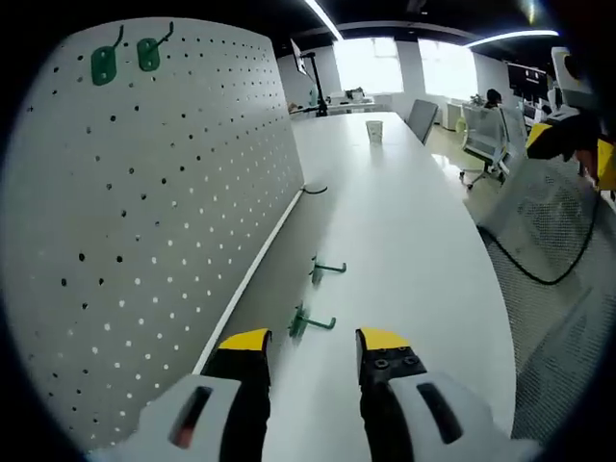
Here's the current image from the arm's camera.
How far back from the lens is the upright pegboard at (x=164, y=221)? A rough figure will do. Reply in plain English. Looking through the camera, the upright pegboard at (x=164, y=221) is about 15cm away.
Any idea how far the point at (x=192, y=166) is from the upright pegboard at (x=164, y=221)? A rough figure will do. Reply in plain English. A straight line from the point at (x=192, y=166) to the upright pegboard at (x=164, y=221) would be 6cm long.
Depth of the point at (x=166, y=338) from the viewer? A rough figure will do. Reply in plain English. The range from the camera to the point at (x=166, y=338) is 14cm.
